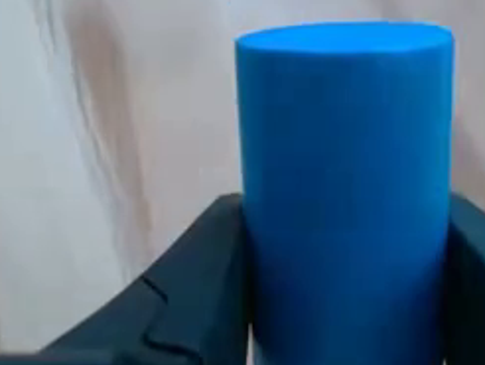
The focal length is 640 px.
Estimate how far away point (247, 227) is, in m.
0.094
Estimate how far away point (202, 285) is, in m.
0.074
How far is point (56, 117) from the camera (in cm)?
17.8
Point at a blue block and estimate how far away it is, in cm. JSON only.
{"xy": [344, 83], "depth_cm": 7.9}
